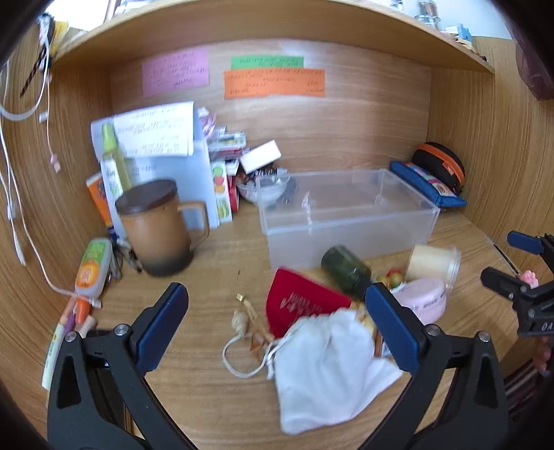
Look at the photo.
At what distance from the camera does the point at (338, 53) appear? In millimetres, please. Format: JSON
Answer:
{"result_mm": 329}
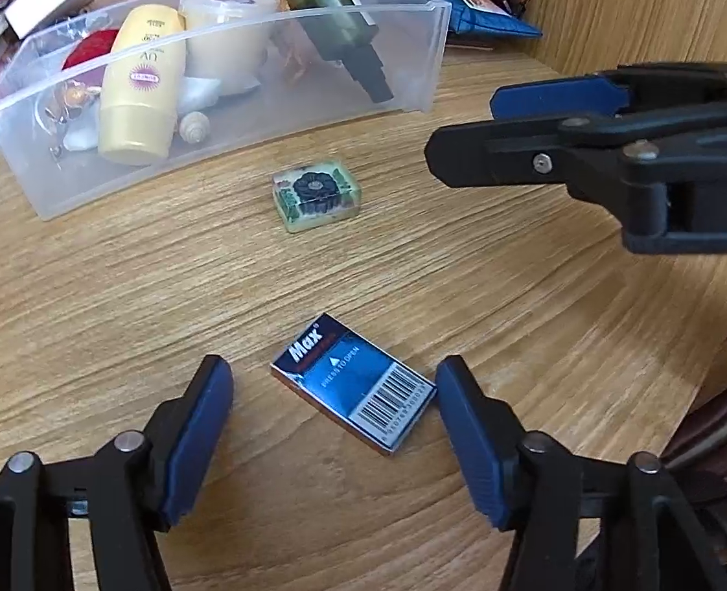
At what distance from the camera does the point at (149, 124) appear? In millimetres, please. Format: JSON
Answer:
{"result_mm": 155}
